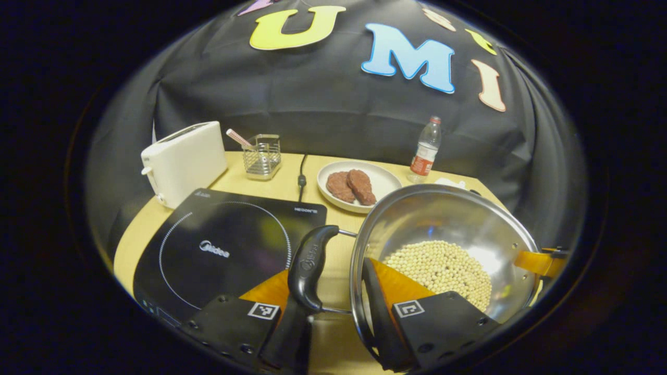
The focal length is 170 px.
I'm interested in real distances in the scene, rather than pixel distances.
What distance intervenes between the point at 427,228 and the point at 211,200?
371 millimetres

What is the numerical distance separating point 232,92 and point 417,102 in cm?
66.4

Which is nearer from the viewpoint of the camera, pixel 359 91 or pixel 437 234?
pixel 437 234

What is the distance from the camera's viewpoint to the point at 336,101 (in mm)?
471

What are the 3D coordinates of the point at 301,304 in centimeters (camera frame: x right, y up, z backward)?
(-1.9, -7.9, -7.8)

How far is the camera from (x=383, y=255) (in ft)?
0.615

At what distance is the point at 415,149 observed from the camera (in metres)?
0.559

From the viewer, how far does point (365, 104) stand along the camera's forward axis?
475 mm

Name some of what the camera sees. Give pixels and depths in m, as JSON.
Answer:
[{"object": "induction cooktop", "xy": [219, 250], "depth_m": 0.174}]

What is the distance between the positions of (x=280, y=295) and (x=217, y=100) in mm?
706

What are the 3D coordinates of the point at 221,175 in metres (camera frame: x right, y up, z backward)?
(-0.347, 0.053, -0.431)

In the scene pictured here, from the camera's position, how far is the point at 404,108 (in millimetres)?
471

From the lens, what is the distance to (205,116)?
0.457 metres

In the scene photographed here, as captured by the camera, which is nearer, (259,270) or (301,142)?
(259,270)

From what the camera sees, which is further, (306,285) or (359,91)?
(359,91)

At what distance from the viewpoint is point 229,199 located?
0.849 ft

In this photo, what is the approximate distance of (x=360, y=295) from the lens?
93mm

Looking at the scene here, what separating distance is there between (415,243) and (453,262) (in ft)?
0.242
